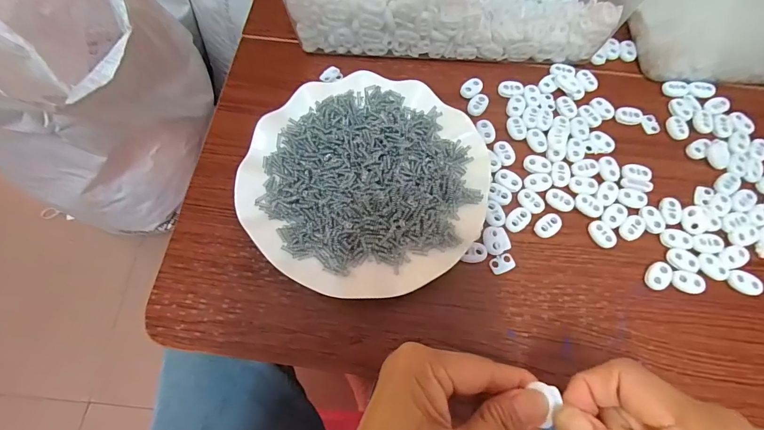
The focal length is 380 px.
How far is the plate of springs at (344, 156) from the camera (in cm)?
29.9
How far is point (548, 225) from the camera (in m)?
0.293
